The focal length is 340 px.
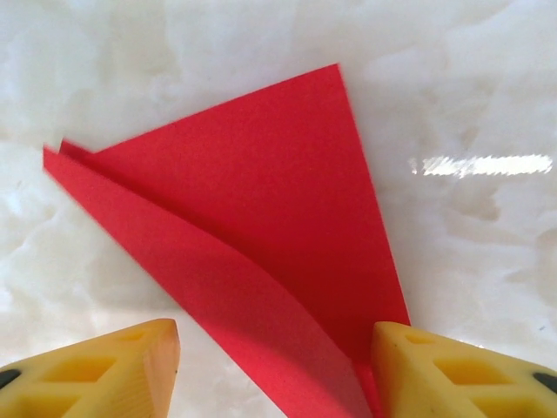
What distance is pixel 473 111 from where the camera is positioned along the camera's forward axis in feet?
0.276

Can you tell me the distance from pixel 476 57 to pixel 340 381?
0.310ft

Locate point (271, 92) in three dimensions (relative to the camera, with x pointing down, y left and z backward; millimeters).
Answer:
(-31, 0, -88)

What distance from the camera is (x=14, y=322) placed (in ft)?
0.371

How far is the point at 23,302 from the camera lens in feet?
0.363

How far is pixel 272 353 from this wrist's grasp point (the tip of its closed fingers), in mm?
12

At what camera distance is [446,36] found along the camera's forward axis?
8.1cm

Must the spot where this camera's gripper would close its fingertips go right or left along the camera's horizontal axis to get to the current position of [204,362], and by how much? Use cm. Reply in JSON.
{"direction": "left", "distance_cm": 2.2}

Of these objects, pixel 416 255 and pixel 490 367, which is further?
pixel 416 255

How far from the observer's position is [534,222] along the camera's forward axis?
0.290ft

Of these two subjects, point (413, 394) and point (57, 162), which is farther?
point (57, 162)

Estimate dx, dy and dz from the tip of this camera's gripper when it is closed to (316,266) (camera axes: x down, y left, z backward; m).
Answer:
(-0.019, -0.011, -0.002)

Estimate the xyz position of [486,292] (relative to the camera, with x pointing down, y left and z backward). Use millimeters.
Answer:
(22, -59, -94)

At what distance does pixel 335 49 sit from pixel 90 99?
2.64 inches

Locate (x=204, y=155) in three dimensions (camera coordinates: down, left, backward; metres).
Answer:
(-0.015, 0.018, -0.093)

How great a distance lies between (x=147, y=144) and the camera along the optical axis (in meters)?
0.094

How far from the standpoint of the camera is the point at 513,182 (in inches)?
3.42

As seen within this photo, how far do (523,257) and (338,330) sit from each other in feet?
0.175

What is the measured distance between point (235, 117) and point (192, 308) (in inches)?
2.26

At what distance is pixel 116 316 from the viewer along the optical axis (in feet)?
0.354

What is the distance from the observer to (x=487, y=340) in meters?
0.097

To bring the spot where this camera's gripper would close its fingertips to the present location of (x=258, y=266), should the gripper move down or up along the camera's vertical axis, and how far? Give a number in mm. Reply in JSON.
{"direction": "up", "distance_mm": 19}

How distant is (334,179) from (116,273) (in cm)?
7.1

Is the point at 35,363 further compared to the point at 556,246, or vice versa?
the point at 556,246

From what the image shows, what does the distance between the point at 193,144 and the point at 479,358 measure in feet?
0.273
